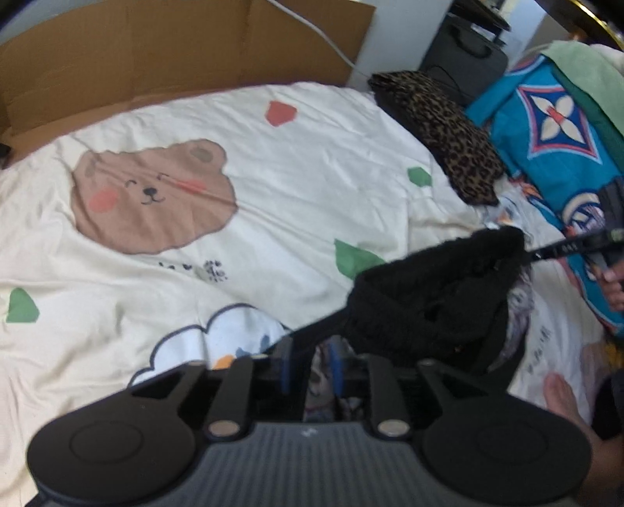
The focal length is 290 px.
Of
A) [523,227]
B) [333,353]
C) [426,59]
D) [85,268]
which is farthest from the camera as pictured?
[426,59]

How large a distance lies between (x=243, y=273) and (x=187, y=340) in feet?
0.267

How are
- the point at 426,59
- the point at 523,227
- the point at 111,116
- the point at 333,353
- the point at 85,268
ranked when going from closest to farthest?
1. the point at 333,353
2. the point at 85,268
3. the point at 111,116
4. the point at 523,227
5. the point at 426,59

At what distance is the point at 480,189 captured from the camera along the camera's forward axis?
1.334ft

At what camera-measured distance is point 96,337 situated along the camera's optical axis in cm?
18.8

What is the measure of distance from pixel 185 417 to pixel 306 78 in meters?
0.602

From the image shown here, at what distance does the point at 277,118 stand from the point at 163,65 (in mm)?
245

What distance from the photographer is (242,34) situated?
0.356 m

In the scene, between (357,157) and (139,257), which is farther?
(357,157)

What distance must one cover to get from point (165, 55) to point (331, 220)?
16.51 inches

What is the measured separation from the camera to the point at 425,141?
429 millimetres

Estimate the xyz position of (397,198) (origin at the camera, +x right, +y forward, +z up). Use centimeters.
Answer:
(11.7, 36.8, 10.6)

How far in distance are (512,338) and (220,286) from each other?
31.2 centimetres

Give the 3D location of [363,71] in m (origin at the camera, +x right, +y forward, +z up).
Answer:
(0.112, 0.504, 0.447)

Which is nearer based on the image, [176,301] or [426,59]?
[176,301]

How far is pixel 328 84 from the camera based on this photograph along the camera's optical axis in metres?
0.506

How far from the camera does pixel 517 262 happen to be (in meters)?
0.291

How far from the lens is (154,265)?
0.763 feet

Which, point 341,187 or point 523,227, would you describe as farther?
point 523,227

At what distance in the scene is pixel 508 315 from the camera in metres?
0.262

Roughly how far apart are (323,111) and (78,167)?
38.9 centimetres

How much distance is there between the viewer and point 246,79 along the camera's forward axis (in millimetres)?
442

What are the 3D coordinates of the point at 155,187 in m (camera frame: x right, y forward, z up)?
(-0.175, 0.277, 0.100)
